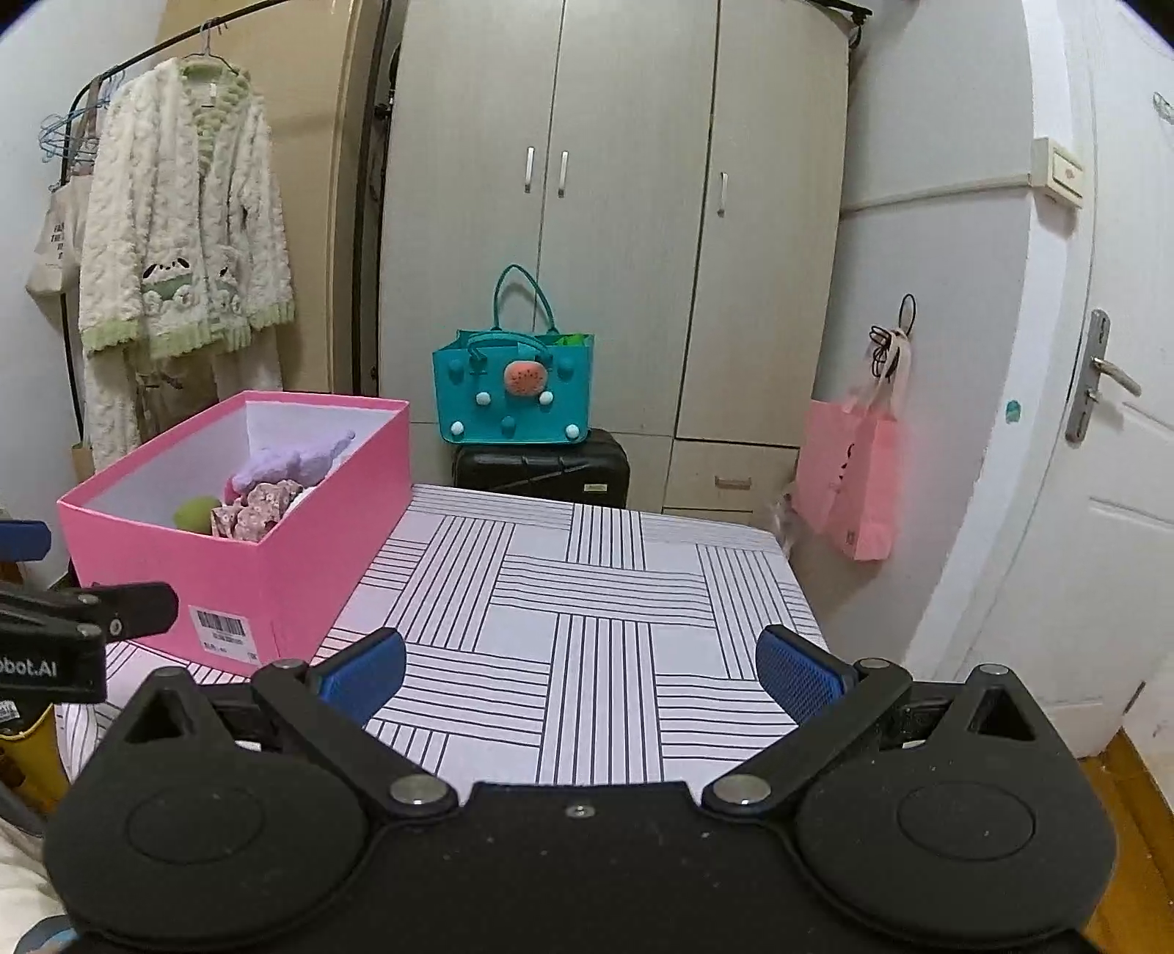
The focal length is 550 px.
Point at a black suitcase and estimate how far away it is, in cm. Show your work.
Location: (588, 472)
Edge pixels: (457, 451), (629, 470)
Apparent size = √((629 - 457)² + (470 - 451)²) = 173 px
True size ≈ 33.4 cm
Distance from the camera = focal length · true size / apparent size = 550 · 33.4 / 173 = 106.2 cm
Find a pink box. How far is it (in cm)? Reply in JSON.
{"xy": [254, 604], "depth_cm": 26.4}
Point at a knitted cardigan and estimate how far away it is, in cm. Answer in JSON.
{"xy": [185, 260], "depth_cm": 74.4}
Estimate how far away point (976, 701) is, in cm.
7.2
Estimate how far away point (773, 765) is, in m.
0.067
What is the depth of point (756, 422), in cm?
125.8
